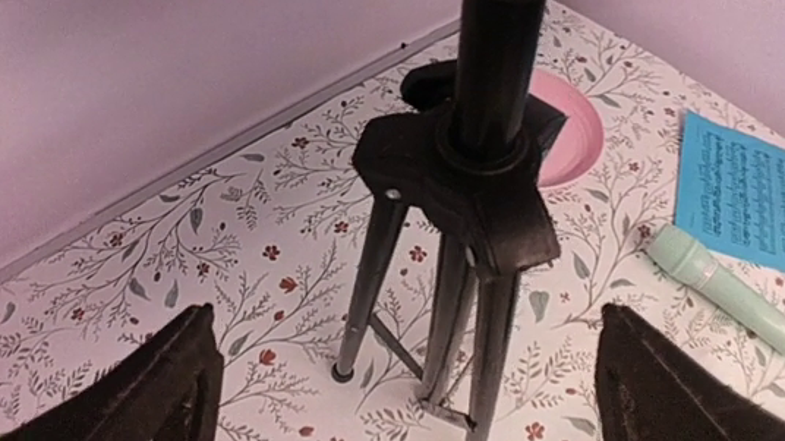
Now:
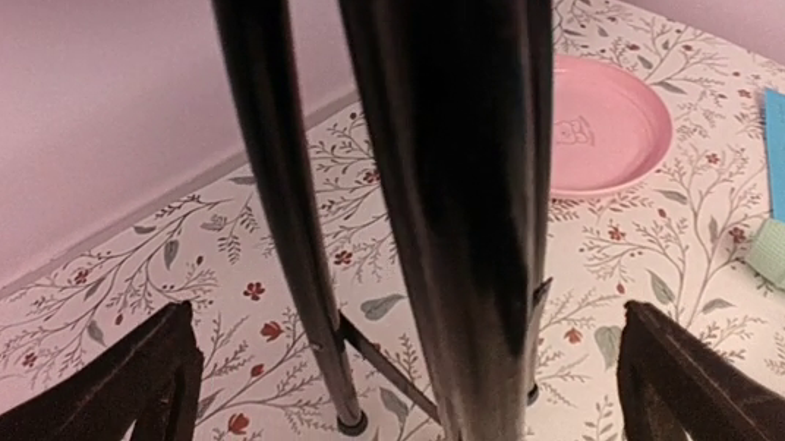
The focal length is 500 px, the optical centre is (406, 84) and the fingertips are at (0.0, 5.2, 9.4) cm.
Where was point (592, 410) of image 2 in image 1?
[524, 351]
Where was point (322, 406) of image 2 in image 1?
[331, 342]
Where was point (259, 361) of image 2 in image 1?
[280, 308]
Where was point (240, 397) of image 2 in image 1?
[267, 337]
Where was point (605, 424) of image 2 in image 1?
[534, 361]
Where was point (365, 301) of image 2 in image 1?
[359, 262]
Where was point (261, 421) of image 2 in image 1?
[285, 354]
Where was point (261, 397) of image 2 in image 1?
[284, 336]
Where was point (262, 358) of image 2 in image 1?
[282, 306]
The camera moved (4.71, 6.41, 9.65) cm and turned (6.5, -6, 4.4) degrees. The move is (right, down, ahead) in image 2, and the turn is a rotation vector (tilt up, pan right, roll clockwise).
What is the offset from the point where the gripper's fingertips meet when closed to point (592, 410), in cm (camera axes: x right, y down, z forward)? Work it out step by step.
Match in image 1: (524, 351)
Lens distortion: too large to triangulate
Depth: about 24.6 cm
Right of the camera: about 11.4 cm
Down from the camera: about 19.9 cm
From the fingertips = (right, down, depth) - fingertips = (11.4, 19.9, 24.6) - (0.0, 5.2, 9.4) = (11.4, 14.7, 15.2) cm
Between the fingers? no
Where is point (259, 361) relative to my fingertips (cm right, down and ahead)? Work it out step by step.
Match in image 1: (280, 308)
Lens distortion: too large to triangulate
Depth: about 29.8 cm
Right of the camera: about -10.0 cm
Down from the camera: about 19.0 cm
From the fingertips = (right, down, depth) - fingertips = (-10.0, 19.0, 29.8) - (0.0, 5.2, 9.4) = (-10.0, 13.8, 20.4) cm
Between the fingers? no
